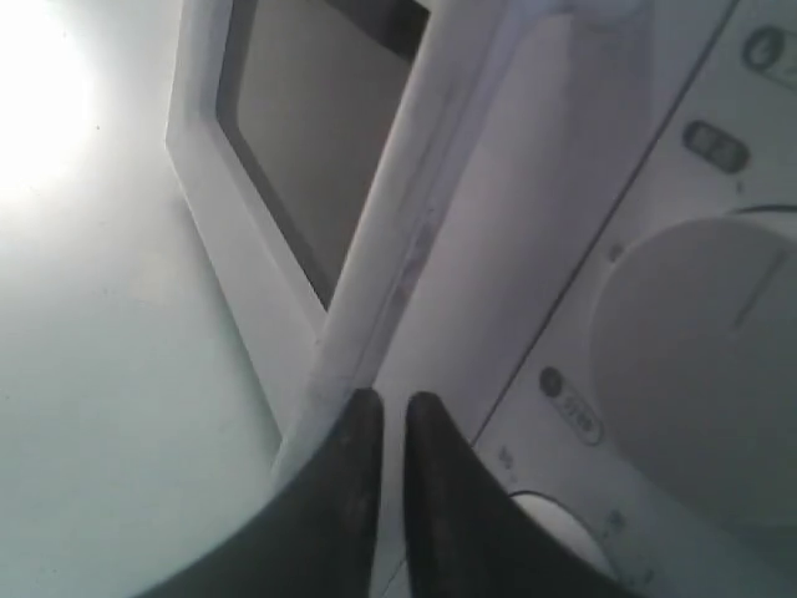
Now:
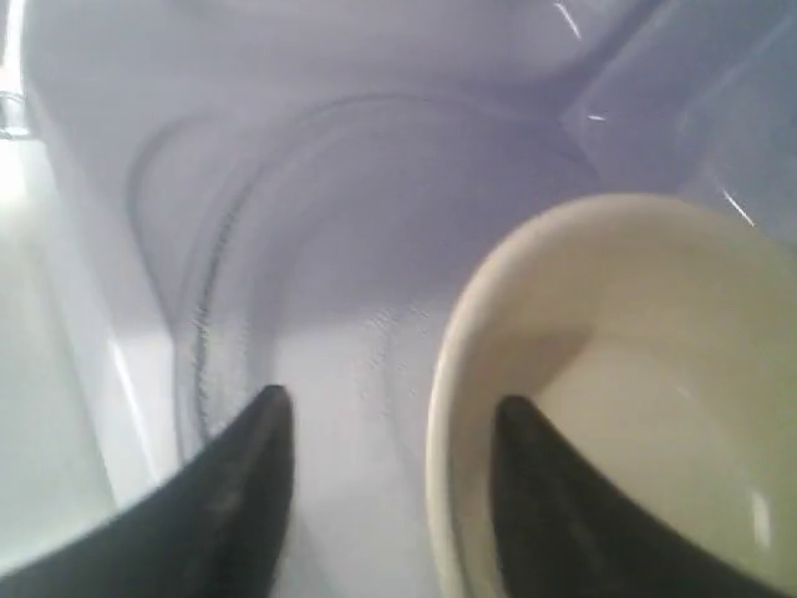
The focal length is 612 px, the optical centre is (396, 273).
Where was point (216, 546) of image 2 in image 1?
on the gripper
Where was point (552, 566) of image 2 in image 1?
on the gripper
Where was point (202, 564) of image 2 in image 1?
on the gripper
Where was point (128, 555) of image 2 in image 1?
on the gripper
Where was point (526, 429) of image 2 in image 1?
on the gripper
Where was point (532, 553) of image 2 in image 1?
on the gripper
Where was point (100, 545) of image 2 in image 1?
on the gripper
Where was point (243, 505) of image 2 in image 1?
on the gripper
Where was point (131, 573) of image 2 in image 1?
on the gripper
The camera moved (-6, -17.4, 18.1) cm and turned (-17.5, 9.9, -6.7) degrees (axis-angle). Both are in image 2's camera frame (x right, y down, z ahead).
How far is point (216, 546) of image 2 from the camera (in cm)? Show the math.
Match in image 1: it moves with the camera, so can't triangulate
Depth by eye ~ 6.7 cm
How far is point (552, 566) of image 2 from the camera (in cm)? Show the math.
Match in image 1: it moves with the camera, so can't triangulate
Depth by eye ~ 7.1 cm
